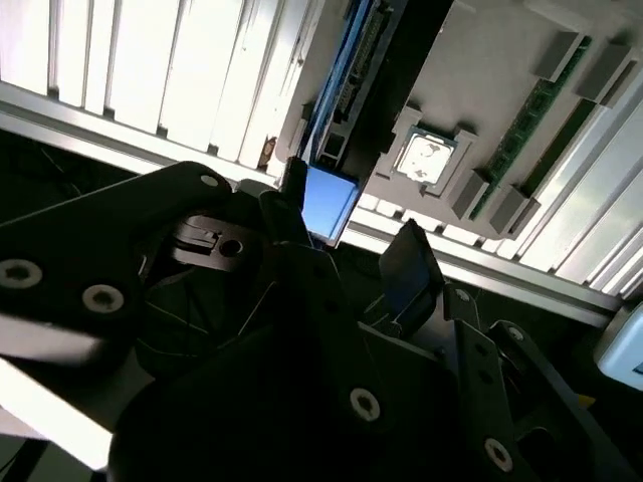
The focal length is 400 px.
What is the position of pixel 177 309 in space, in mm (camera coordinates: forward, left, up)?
(1398, 504, -250)

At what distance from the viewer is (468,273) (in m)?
0.364

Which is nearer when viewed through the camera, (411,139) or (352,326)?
(352,326)

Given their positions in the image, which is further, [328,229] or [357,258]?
[357,258]

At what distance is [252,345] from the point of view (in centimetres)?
7.5

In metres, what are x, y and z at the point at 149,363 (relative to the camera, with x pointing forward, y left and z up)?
(0.070, 0.030, -0.022)

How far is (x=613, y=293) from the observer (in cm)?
37.8

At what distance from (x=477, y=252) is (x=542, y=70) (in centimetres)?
15.4

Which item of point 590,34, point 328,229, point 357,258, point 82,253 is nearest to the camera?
point 82,253

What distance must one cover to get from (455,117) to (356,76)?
17.5cm

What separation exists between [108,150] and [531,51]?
31.4 centimetres

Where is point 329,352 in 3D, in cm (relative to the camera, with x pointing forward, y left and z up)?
(7.0, -0.2, -2.0)

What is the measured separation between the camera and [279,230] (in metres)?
0.104

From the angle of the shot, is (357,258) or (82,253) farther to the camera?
(357,258)

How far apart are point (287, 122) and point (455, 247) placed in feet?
0.595

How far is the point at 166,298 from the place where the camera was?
1.370 meters

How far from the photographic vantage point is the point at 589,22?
0.802ft

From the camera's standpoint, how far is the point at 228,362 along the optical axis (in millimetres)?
70

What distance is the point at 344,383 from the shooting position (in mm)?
66

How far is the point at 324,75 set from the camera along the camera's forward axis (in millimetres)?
275

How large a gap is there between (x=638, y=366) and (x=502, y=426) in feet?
1.361

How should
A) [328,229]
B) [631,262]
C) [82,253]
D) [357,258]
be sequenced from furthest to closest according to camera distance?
[357,258] → [631,262] → [328,229] → [82,253]

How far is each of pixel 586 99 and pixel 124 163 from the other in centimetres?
34.0
